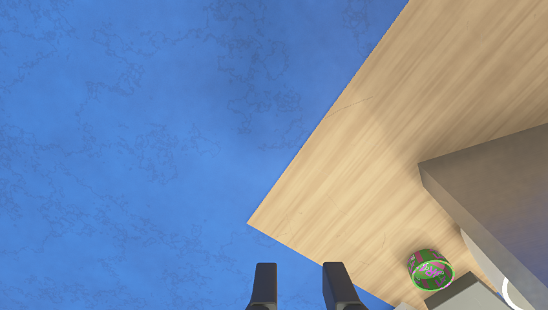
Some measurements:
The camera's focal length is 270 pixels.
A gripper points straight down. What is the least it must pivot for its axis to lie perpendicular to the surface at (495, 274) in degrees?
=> 89 deg
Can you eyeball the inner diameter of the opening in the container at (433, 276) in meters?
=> 0.036 m
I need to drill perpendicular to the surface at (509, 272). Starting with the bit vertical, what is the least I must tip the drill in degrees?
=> 90 deg
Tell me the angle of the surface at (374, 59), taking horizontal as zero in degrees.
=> 0 deg
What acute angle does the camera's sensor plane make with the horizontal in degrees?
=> 22 deg
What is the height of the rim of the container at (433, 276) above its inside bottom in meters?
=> 0.013 m
